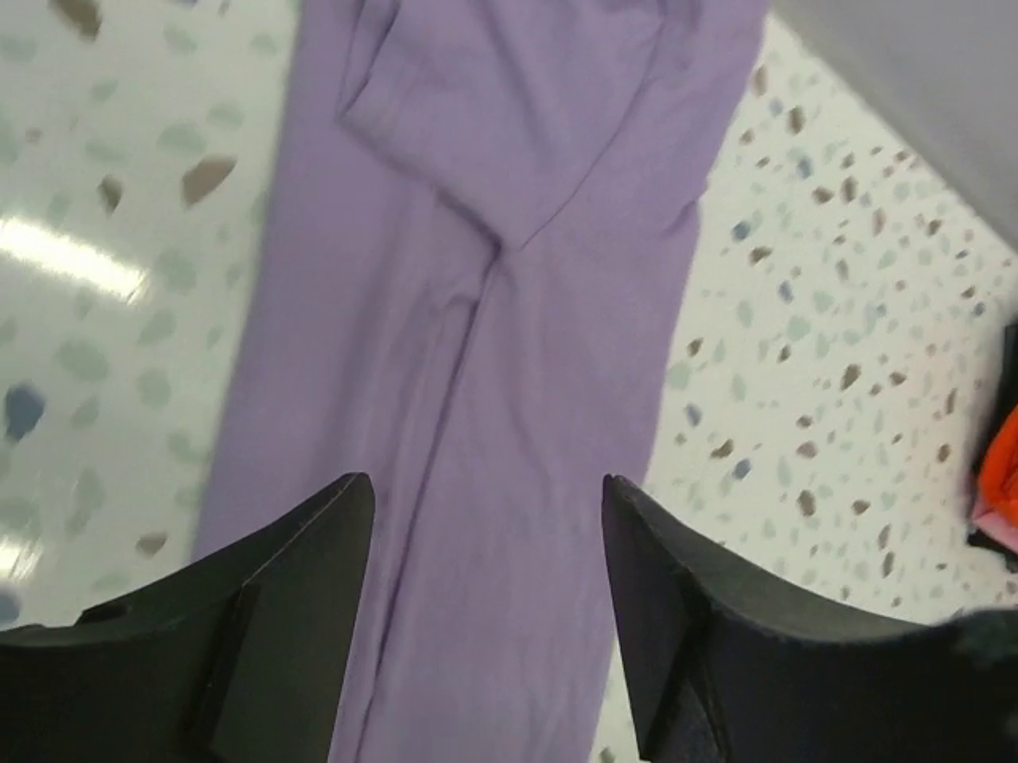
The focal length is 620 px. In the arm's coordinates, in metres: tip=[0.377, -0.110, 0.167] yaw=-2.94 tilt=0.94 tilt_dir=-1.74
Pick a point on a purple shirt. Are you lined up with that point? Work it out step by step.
Purple shirt: pixel (524, 318)
Going straight down, the gripper lands at: (346, 440)
Offset right in the image ≈ 0.093 m
Offset up in the image ≈ 0.062 m
Image right, in the arm's axes = (cos(yaw), sin(yaw)) = (cos(-2.94), sin(-2.94)) = (-0.980, -0.200)
Image up, in the arm's axes = (-sin(yaw), cos(yaw)) = (0.200, -0.980)
Move = offset right × image right + offset up × image up = 0.093 × (-0.980, -0.200) + 0.062 × (0.200, -0.980) = (-0.079, -0.079) m
New position = tip + move = (0.377, -0.110) + (-0.079, -0.079) = (0.298, -0.189) m
Length of the move = √((-0.079)² + (-0.079)²) = 0.112 m
Lined up (within 0.02 m)? 0.112 ≥ 0.02, so no
